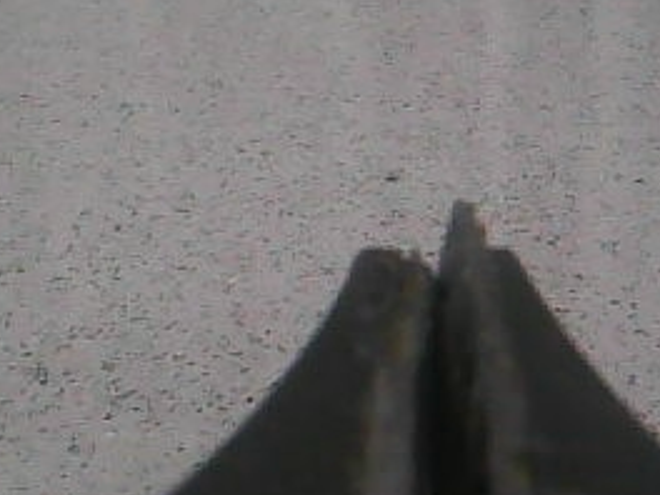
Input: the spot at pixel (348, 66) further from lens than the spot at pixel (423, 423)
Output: yes
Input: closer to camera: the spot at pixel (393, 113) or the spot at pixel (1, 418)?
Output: spot at pixel (1, 418)
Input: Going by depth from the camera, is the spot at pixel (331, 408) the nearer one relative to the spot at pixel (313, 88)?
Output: yes
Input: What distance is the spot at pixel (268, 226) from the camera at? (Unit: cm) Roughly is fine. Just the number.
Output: 46
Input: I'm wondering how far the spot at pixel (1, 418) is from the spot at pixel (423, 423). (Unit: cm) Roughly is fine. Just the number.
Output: 30
